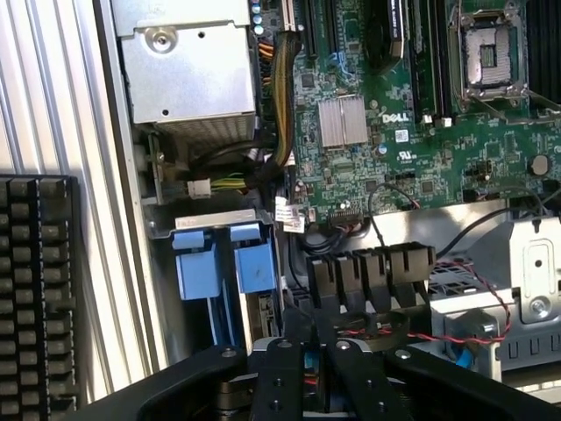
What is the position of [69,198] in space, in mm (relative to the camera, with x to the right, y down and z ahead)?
(-194, -15, 316)

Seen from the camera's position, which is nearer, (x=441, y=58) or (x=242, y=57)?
(x=242, y=57)

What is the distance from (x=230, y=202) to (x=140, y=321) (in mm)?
181

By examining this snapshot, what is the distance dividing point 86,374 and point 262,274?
27.2 cm

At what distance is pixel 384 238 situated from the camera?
0.359m

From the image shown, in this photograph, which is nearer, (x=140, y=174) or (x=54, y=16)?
(x=140, y=174)

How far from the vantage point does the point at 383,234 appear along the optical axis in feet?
1.177

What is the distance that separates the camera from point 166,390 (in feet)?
0.275

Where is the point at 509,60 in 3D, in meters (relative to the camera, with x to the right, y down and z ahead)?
(0.231, -0.155, 0.343)

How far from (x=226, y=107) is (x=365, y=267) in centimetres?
16.5

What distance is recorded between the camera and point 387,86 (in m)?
0.335

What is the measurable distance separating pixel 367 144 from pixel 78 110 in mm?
283

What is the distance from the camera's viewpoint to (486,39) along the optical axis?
338 millimetres

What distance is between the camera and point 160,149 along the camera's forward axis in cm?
21.0

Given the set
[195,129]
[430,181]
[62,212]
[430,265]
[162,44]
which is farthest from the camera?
[430,181]

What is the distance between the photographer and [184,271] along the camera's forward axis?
19.4 centimetres

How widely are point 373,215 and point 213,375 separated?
0.279 meters

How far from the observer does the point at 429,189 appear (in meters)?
0.349

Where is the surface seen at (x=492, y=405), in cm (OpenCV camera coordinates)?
(4.8, 4.3, 7.7)

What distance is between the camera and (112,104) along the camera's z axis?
0.557 feet

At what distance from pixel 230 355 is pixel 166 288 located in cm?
10.6

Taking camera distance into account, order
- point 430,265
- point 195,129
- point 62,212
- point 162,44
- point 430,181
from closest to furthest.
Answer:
point 162,44 < point 195,129 < point 430,265 < point 62,212 < point 430,181

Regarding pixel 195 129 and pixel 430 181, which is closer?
pixel 195 129
